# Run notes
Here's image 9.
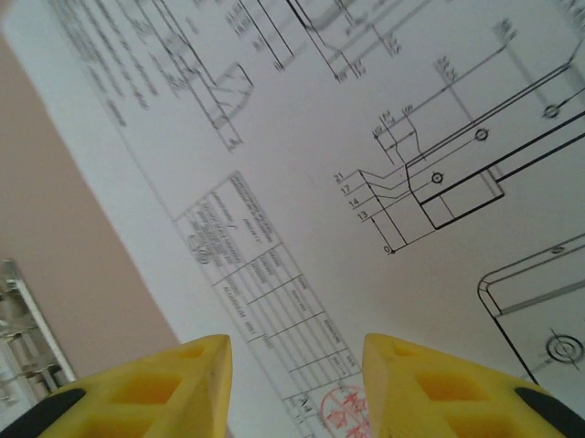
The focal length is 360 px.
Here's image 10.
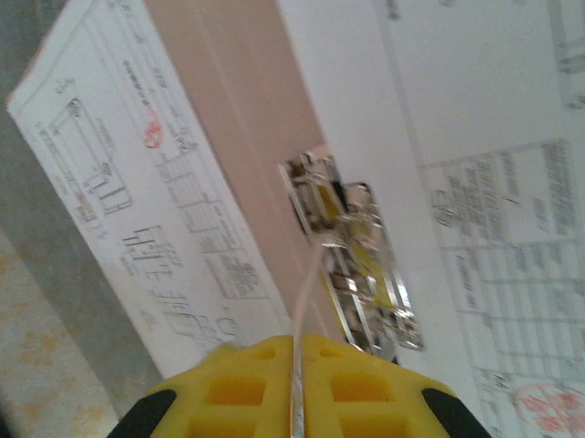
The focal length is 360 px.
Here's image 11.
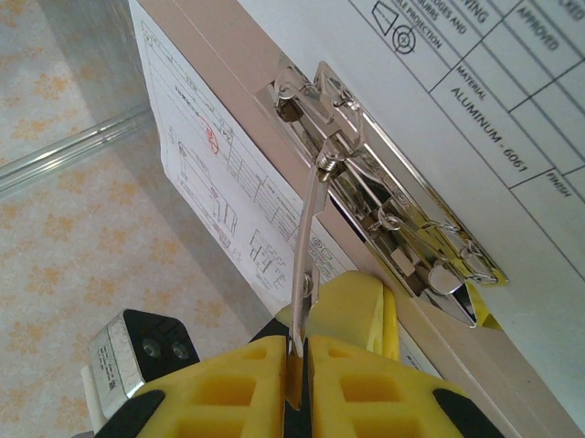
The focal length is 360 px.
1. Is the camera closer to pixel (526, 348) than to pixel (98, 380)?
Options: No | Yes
Yes
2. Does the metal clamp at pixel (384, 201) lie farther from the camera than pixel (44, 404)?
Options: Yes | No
No
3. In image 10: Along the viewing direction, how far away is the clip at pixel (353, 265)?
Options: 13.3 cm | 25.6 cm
13.3 cm
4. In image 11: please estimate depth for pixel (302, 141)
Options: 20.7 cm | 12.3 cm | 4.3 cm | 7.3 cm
12.3 cm
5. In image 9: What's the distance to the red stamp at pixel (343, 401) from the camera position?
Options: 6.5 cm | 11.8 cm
11.8 cm
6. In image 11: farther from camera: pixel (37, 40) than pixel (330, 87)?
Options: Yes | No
Yes
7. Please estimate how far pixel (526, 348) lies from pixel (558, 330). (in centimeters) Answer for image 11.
1.4 cm
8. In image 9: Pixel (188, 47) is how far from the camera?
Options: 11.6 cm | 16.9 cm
11.6 cm
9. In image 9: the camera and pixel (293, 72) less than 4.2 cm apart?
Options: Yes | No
No
